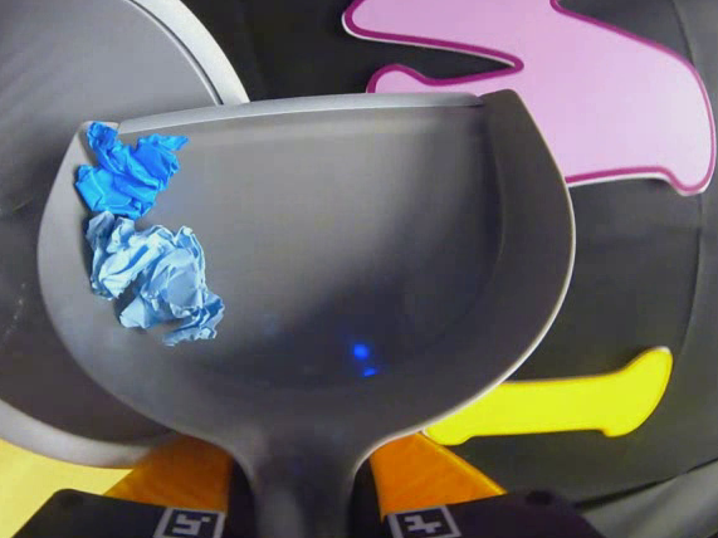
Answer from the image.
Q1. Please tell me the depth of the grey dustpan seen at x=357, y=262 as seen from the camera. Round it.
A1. That's 16cm.

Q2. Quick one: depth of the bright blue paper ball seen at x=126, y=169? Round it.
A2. Close to 15cm.

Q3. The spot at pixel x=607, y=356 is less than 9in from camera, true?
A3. No.

